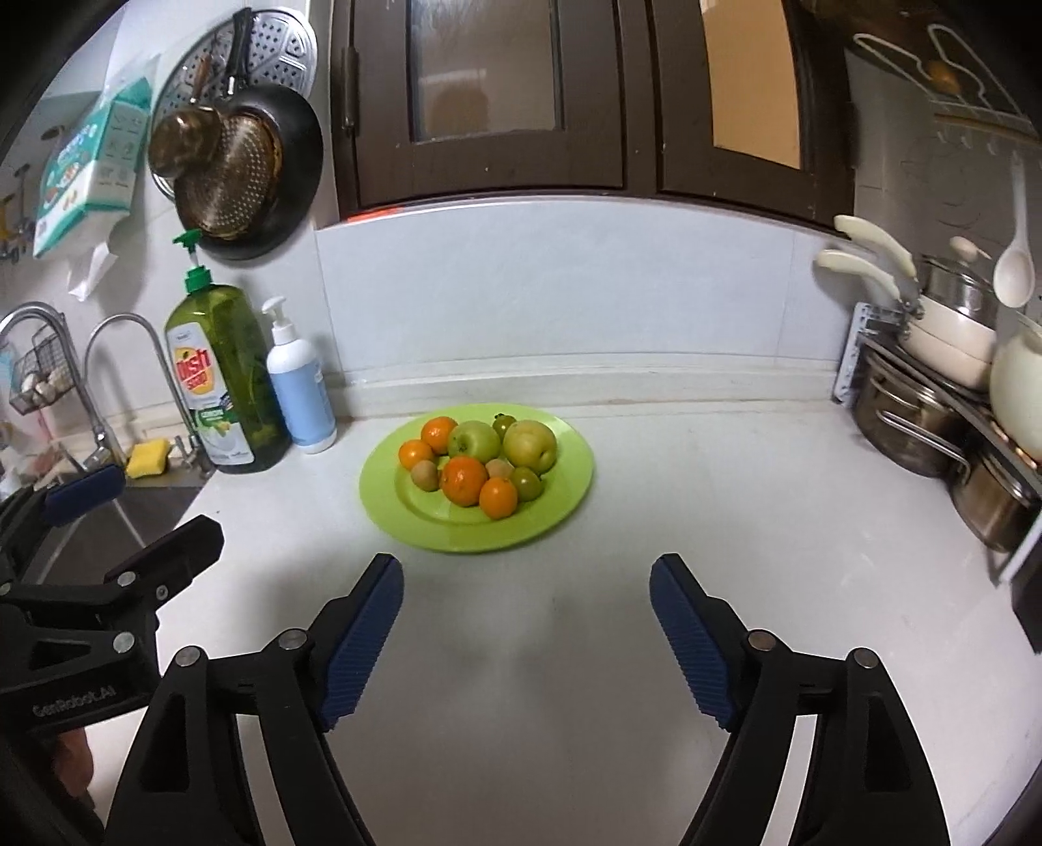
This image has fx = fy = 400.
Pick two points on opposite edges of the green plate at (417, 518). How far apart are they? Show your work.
Real span ≈ 21.8 cm
Edges: (359, 477), (591, 477)
Apparent span = 591 - 359 = 232 px
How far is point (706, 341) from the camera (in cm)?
46.9
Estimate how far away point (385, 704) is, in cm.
20.3
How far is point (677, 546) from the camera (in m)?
0.303
